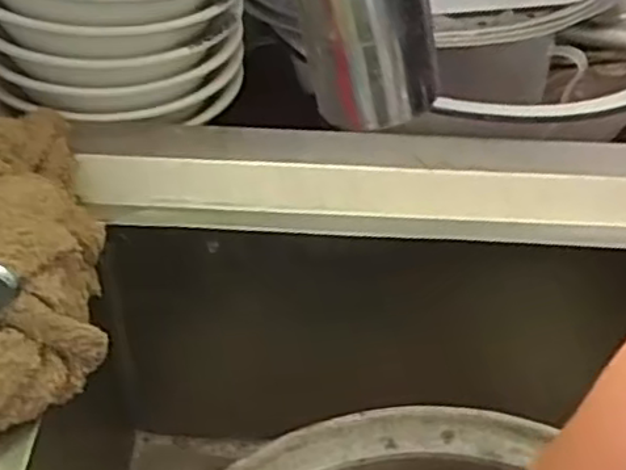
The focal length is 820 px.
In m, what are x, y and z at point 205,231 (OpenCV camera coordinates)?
(-0.066, -0.002, 0.506)

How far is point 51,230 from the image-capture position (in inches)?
16.07

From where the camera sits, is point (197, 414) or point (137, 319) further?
point (197, 414)

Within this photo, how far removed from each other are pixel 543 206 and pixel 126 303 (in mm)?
279

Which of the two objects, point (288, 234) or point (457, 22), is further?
point (457, 22)

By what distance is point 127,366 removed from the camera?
0.59 metres

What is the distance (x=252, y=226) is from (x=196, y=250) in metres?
0.04

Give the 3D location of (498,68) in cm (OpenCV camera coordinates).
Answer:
(14.2, -12.7, 63.9)

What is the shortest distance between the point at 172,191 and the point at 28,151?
3.60 inches

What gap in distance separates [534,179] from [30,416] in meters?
0.34

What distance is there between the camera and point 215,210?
0.51m

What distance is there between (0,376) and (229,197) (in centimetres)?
19.6

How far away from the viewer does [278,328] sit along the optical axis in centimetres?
56.7

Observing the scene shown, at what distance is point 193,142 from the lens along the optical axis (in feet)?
1.76

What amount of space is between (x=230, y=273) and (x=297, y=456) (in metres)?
0.12

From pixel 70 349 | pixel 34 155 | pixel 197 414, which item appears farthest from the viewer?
pixel 197 414

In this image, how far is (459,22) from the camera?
23.14 inches

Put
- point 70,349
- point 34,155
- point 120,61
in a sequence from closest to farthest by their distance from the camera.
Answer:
1. point 70,349
2. point 34,155
3. point 120,61

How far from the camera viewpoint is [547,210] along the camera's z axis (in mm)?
523

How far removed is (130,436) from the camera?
2.104 ft

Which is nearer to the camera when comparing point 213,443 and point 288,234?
point 288,234

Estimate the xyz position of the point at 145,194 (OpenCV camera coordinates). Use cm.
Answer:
(-10.7, -2.6, 52.3)

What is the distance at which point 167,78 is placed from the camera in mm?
558
